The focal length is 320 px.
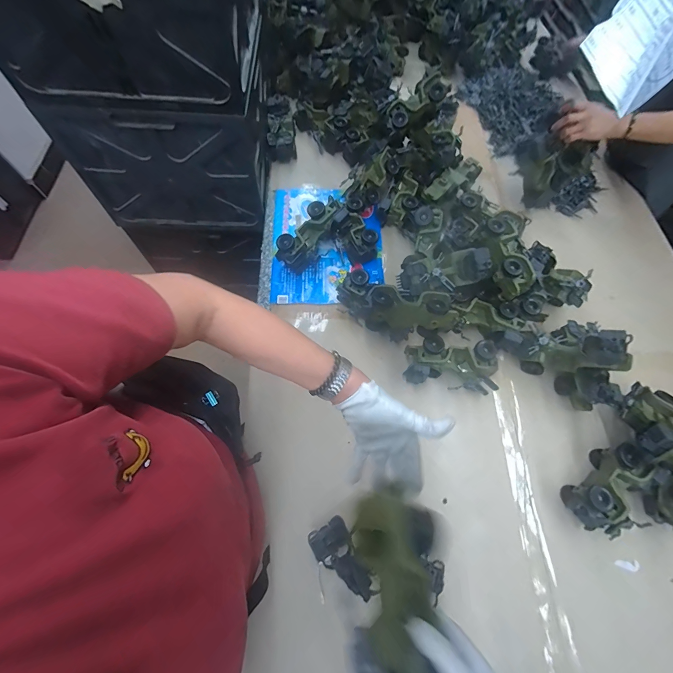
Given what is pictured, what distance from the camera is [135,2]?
0.51 meters

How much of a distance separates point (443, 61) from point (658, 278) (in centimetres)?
109.5

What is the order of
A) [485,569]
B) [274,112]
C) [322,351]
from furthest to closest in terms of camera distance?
[274,112], [485,569], [322,351]

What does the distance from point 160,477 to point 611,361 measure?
29.57 inches

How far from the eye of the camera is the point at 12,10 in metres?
0.53

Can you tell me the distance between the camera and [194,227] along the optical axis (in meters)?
0.95

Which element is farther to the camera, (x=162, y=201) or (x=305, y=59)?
(x=305, y=59)

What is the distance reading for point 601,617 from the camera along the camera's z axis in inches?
22.93

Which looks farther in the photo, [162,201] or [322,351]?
[162,201]

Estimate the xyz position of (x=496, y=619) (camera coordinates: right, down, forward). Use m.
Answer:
(0.278, 0.492, 0.551)

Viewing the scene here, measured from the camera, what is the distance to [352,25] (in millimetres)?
1167

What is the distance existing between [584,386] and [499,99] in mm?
1089

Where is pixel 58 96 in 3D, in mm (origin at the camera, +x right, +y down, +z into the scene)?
(-542, -467, 618)

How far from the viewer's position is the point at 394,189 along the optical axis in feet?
3.03

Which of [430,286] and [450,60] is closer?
[430,286]

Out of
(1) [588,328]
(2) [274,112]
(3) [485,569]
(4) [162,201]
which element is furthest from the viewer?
(2) [274,112]

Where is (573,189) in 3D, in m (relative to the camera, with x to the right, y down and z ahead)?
(0.738, -0.455, 0.985)

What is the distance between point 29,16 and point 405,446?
3.039 ft

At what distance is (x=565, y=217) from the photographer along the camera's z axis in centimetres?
97.4

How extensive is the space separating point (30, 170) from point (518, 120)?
92.42 inches

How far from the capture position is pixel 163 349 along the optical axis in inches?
10.50

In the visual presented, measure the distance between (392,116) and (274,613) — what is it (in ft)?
3.66

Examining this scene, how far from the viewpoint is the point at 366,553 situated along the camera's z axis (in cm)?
32.9
